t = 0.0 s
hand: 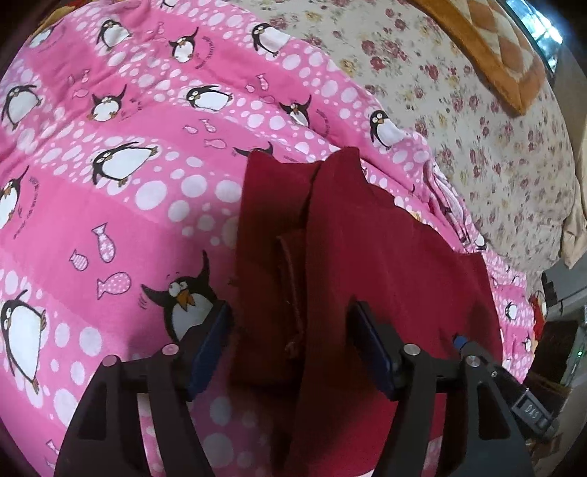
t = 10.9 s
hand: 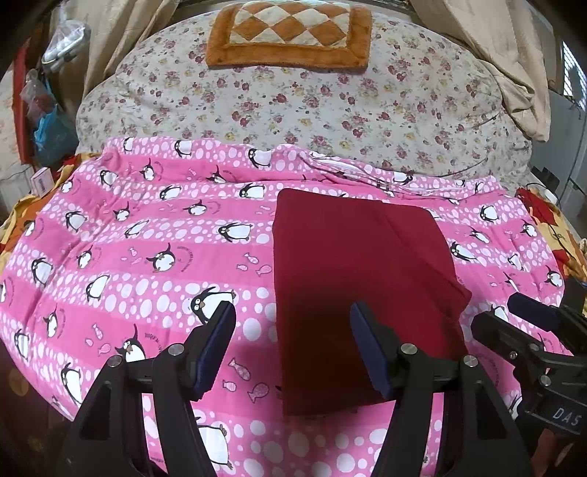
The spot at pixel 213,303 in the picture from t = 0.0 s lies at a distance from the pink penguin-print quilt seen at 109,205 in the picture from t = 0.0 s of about 89 millimeters.
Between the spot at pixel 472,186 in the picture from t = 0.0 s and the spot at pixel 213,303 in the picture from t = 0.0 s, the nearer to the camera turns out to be the spot at pixel 213,303 in the picture from t = 0.0 s.
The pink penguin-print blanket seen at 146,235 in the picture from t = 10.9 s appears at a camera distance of 310 millimeters.
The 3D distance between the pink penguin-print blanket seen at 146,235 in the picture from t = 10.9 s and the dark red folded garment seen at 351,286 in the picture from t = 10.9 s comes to 318 millimeters.
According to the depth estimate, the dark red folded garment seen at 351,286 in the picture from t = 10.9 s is 185 millimeters from the camera.
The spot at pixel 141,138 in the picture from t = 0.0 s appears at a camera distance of 138 millimeters.
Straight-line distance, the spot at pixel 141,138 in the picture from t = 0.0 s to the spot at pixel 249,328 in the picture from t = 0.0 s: 167 millimeters.
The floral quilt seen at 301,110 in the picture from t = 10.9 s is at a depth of 451 millimeters.
